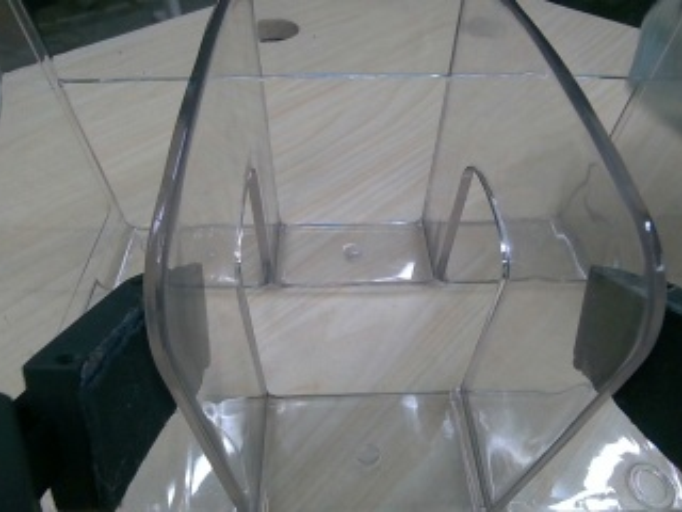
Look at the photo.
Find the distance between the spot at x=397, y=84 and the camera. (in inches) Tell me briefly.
The spot at x=397, y=84 has a depth from the camera of 13.9 in.
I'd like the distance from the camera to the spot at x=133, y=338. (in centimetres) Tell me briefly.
The camera is separated from the spot at x=133, y=338 by 7.0 cm.
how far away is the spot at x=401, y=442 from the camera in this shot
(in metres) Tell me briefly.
The spot at x=401, y=442 has a depth from the camera of 0.176 m.
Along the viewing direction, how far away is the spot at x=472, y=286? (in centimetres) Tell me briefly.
Seen from the camera, the spot at x=472, y=286 lies at a depth of 22.4 cm.
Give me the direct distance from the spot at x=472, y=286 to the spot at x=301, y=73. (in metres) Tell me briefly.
The spot at x=301, y=73 lies at a distance from the spot at x=472, y=286 of about 0.231 m.
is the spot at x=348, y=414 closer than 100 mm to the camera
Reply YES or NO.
NO.
